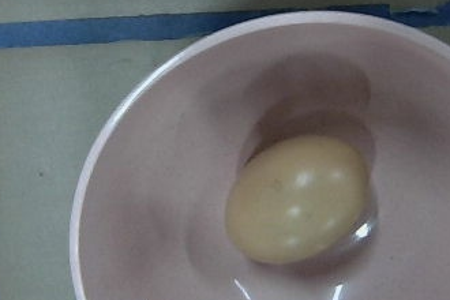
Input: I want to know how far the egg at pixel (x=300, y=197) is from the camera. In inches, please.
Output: 8.7 in
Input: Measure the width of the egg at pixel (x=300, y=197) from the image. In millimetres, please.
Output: 56 mm
